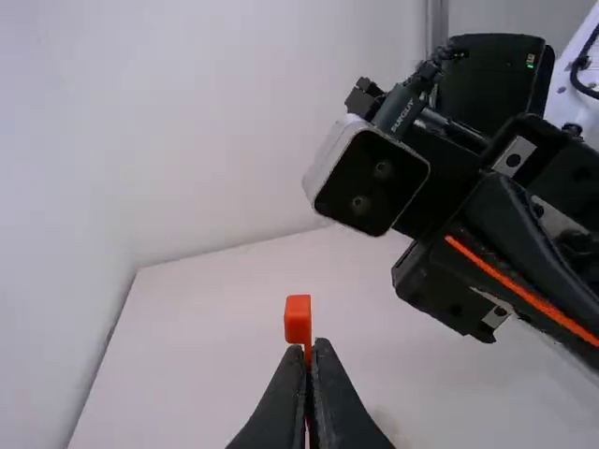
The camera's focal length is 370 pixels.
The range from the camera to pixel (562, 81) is 0.281 m.
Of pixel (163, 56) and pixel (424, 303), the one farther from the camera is pixel (163, 56).
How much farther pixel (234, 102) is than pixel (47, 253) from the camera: 0.250 m.
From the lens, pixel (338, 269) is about 0.772 m away.
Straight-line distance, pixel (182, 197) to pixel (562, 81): 0.776 m.
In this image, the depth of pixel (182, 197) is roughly 0.874 m.
